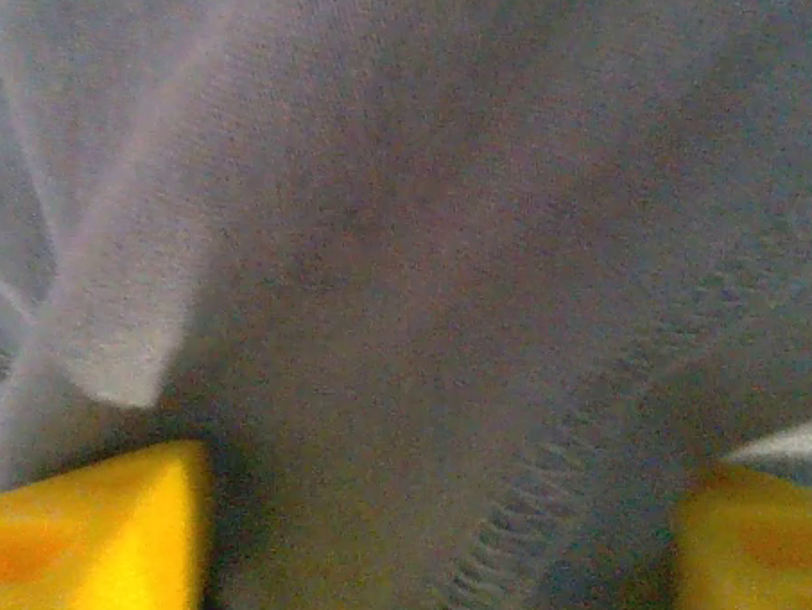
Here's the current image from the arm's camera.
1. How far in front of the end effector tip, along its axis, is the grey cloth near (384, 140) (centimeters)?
0.9 centimeters
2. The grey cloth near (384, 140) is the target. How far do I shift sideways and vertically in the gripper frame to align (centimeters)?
0.3 centimeters to the left, then 4.3 centimeters up
